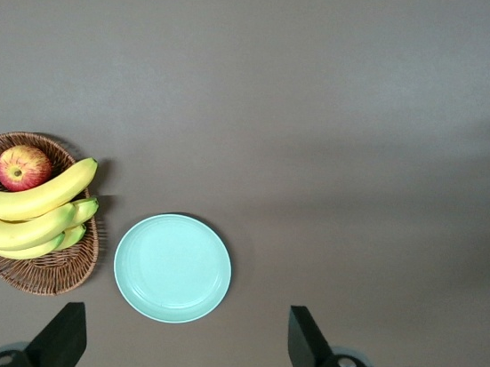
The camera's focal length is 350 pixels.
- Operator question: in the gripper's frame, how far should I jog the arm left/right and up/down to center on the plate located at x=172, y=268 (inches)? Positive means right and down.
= (-2.2, 4.1)
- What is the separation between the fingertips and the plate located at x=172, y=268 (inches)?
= 17.5
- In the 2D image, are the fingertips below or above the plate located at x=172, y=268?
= below
